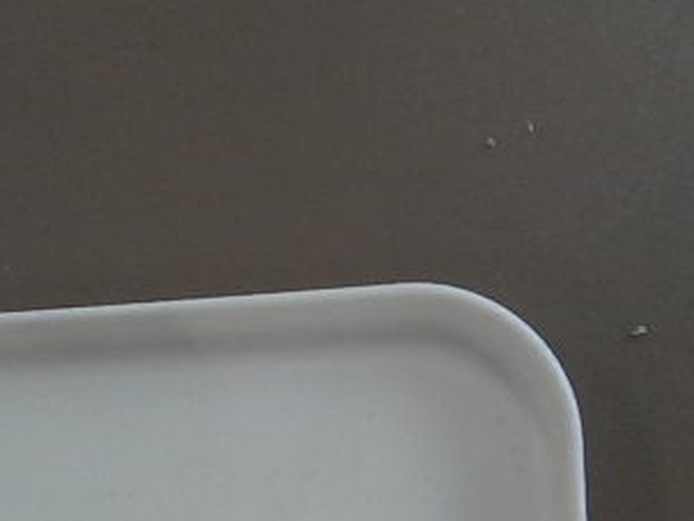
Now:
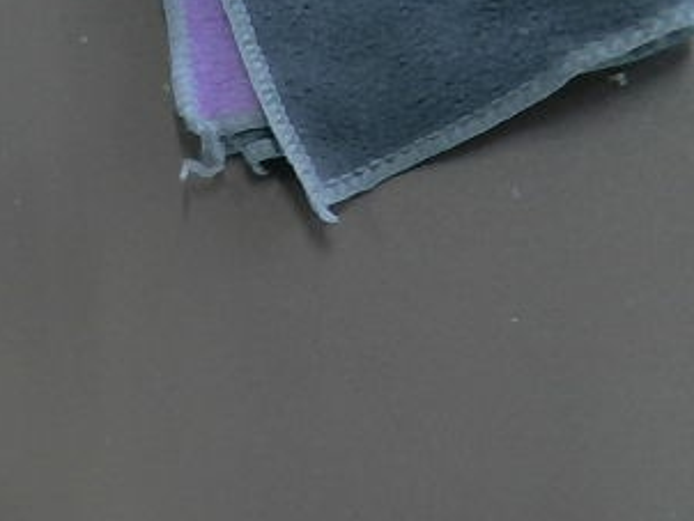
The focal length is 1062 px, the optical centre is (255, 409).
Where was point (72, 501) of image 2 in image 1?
[417, 84]
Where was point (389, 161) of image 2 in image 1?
out of view
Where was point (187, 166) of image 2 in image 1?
out of view
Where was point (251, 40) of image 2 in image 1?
out of view
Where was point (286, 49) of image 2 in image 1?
out of view
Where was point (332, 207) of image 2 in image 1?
out of view
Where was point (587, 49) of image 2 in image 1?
out of view
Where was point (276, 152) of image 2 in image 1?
out of view
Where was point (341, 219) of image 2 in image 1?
out of view
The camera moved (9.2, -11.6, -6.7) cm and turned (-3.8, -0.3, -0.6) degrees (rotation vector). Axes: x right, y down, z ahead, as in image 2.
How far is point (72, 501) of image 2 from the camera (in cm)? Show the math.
In image 1: (417, 84)
Lens distortion: small
Corrected for the turn = (417, 84) rotated by (3.8, 0.3, 0.6) degrees = (430, 7)
Disparity in y = 7 − 501 = -494 px
Pixels from centre = 7 − 409 = -402 px
Depth = (focal length × move down − pixels from centre × move ahead) ÷ disparity = (1062 × (-11.6) − (-402) × (-6.7)) ÷ (-494) = (-12319.2 − 2693.4) ÷ (-494) = -15012.6 ÷ (-494) = 30.4 cm
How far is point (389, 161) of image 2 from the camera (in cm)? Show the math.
In image 1: out of view, so can't triangulate
Depth ≈ 27.9 cm
